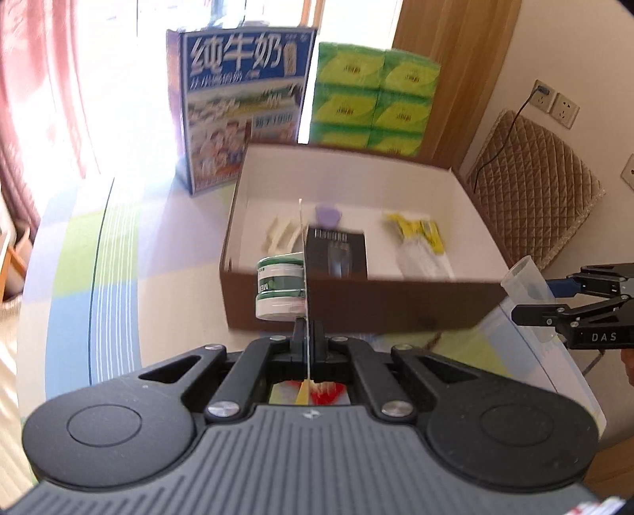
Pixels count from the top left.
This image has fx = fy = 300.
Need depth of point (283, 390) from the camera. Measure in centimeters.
29.8 cm

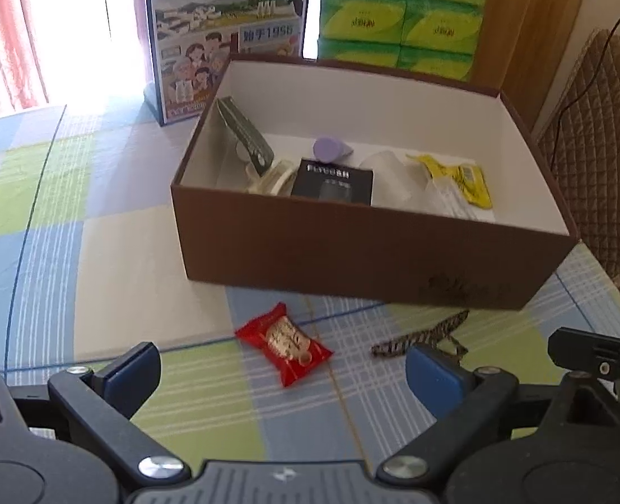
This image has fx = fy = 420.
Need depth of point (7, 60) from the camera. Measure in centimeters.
105.0 cm

